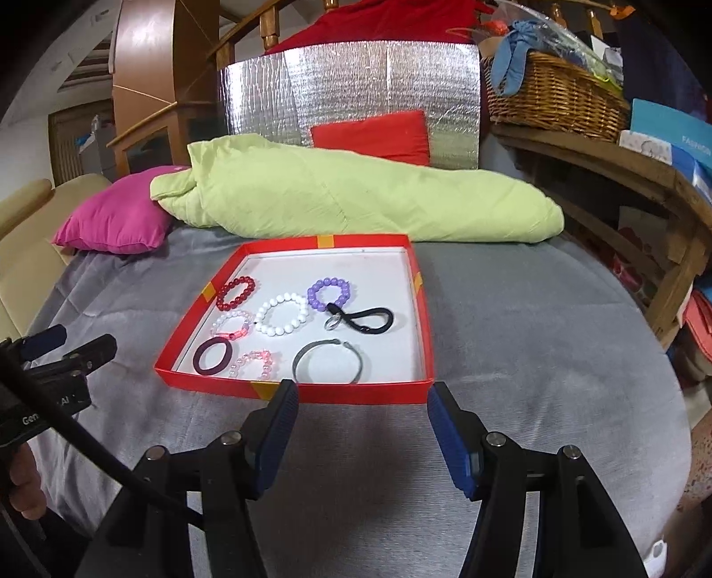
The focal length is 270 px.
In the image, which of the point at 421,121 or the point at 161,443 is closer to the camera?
the point at 161,443

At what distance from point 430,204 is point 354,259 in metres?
0.160

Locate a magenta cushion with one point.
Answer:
[116, 218]

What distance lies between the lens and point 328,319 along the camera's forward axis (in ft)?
0.953

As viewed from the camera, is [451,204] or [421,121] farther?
[421,121]

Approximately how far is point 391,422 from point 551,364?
17.4 cm

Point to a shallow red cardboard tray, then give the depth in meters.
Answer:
(307, 392), 0.204 meters

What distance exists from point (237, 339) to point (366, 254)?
8.69 inches

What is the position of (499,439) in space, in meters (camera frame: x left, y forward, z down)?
(-0.045, 0.074, 0.041)

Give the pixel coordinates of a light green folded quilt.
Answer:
(356, 200)

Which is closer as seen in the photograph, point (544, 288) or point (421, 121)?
point (544, 288)

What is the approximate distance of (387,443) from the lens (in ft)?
0.611

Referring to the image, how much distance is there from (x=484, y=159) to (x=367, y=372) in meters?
1.028

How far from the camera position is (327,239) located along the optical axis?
0.404 m

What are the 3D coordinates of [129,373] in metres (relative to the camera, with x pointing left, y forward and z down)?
(0.286, 0.242, 0.073)

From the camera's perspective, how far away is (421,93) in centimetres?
71.9

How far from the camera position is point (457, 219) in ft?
1.350

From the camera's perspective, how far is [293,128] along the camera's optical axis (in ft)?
2.771

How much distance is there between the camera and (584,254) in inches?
15.58

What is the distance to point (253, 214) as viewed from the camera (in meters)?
0.446
